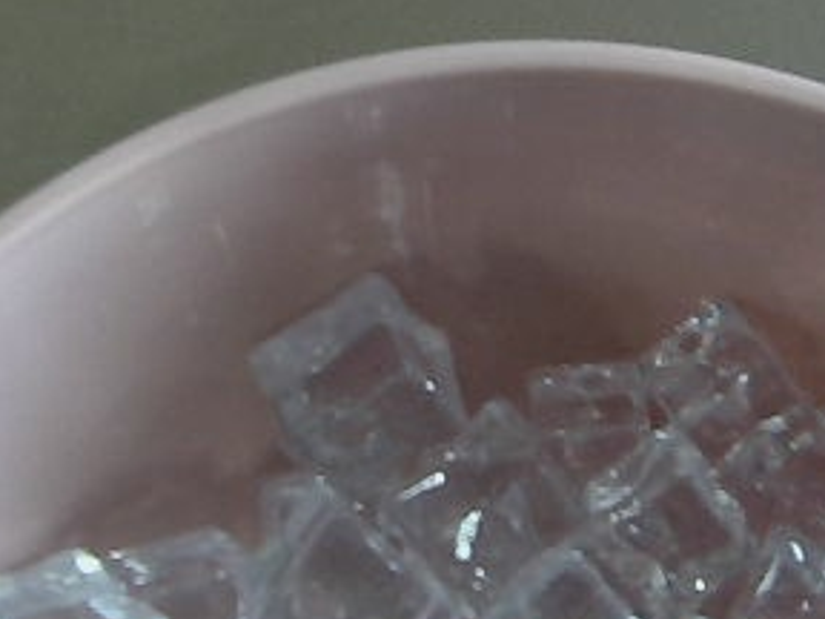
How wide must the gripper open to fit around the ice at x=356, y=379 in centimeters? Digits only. 2.8
